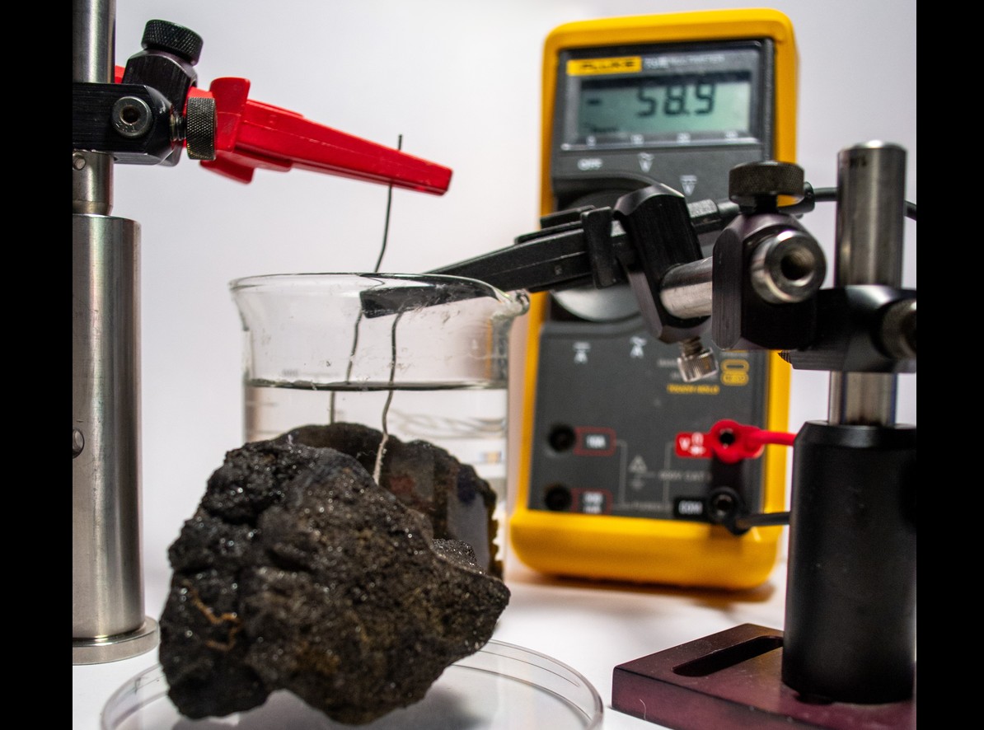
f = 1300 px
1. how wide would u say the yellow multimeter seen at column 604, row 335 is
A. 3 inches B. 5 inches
A
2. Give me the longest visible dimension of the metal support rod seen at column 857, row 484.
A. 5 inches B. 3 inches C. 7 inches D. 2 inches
A
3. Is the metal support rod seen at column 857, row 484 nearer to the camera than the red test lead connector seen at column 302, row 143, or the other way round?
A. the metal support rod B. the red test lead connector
A
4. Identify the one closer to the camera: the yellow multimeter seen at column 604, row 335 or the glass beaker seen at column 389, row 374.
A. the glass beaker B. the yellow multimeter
A
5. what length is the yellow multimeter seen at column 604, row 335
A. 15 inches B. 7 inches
B
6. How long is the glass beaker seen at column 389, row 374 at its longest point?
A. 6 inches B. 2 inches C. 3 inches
C
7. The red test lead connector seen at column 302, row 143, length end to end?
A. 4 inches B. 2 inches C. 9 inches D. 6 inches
A
